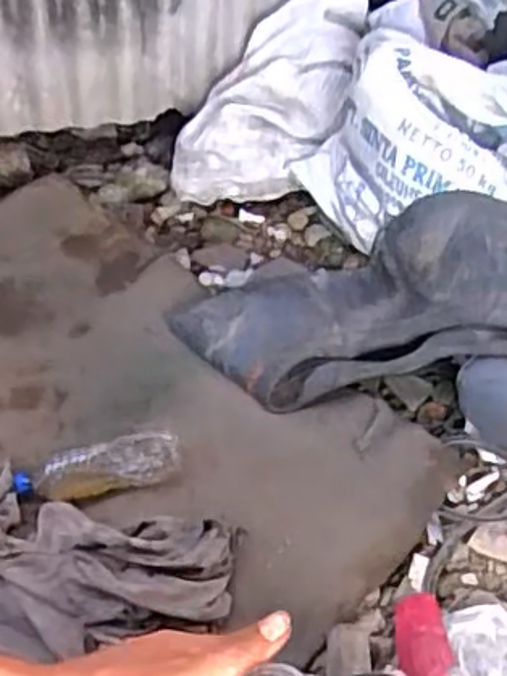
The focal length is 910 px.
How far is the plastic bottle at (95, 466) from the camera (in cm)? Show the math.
Opposite edges: (12, 487), (179, 450)
True size ≈ 24.0 cm
Size in pixels = √((179 − 12)² + (487 − 450)²) = 171 px
Distance = focal length × true size / size in pixels = 910 × 24.0 / 171 = 127.7 cm
